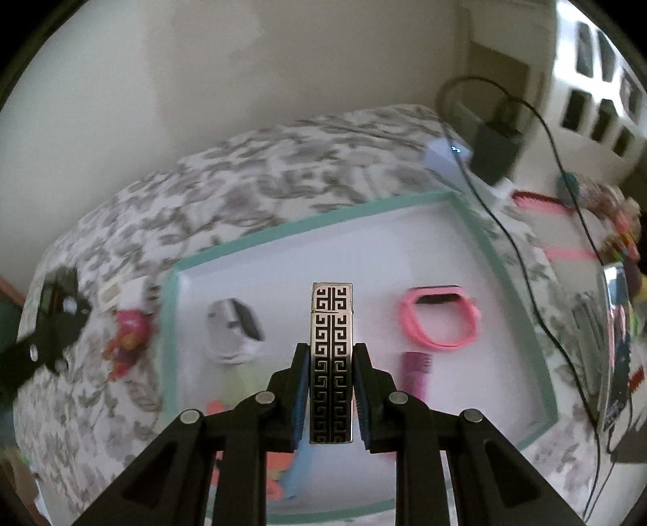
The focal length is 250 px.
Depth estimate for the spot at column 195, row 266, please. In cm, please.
It's roughly 22.2 centimetres from the lens.
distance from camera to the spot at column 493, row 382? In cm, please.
Looks like 15.3 centimetres.
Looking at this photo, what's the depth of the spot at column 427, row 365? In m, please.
Around 0.161 metres.
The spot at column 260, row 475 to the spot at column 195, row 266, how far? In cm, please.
That's roughly 21.9 centimetres.
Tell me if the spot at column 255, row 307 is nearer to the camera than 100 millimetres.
no
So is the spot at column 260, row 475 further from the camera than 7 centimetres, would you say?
no
